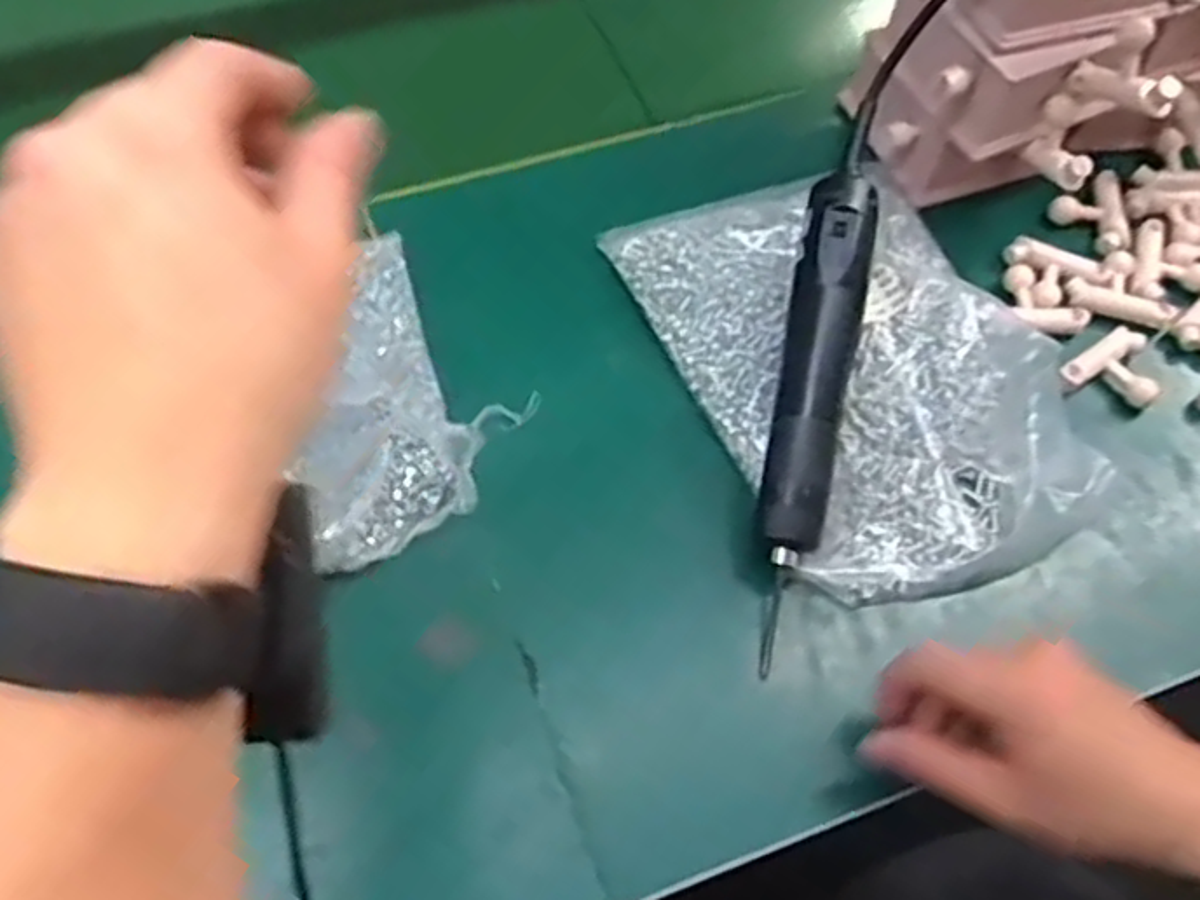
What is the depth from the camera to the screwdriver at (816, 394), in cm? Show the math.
Edge pixels: (845, 170), (765, 678)
Real size parallel to the image plane ≈ 26.1 cm
Apparent size = √((845 - 765)² + (678 - 170)²) = 514 px
Focal length ≈ 1010 px
Distance from the camera = focal length × real size / apparent size = 1010 × 26.1 / 514 = 51.3 cm
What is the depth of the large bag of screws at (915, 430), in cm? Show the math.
Edge pixels: (757, 190), (1000, 579)
Real size parallel to the image plane ≈ 25.4 cm
Apparent size = √((1000 - 757)² + (579 - 190)²) = 459 px
Distance from the camera = focal length × real size / apparent size = 1010 × 25.4 / 459 = 55.9 cm
